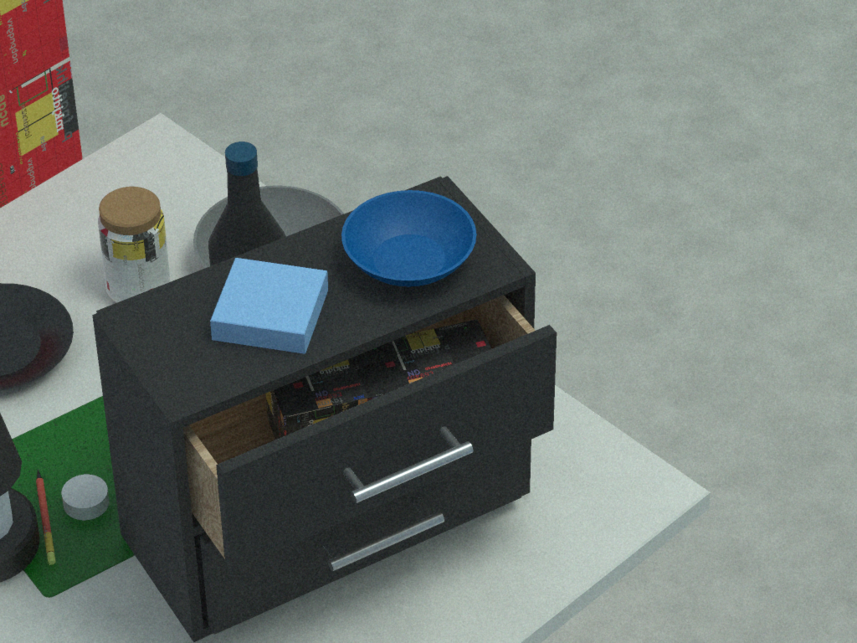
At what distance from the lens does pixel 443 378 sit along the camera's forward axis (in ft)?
7.730

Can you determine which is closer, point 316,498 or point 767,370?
point 316,498

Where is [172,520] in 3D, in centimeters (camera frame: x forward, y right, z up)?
(241.0, -22.7, -17.7)

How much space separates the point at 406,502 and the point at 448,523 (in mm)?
71

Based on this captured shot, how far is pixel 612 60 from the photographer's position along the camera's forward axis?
4.423 meters

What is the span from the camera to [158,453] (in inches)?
93.32

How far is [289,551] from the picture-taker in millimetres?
2475

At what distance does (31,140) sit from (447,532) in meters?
0.878

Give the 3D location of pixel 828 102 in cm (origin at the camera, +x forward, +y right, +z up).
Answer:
(434.1, 64.1, 35.0)

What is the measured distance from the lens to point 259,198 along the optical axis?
2.575 metres

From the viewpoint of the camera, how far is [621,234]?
4118 mm

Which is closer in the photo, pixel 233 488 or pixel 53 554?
pixel 233 488

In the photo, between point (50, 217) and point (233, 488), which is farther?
point (50, 217)

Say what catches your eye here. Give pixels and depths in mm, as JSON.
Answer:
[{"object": "box", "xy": [269, 306], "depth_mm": 2369}, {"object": "cap", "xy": [85, 496], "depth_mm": 2612}]

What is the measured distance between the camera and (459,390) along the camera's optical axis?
7.795 ft

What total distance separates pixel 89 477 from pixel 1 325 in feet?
0.843

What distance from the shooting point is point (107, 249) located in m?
2.780

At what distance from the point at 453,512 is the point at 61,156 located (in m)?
0.911
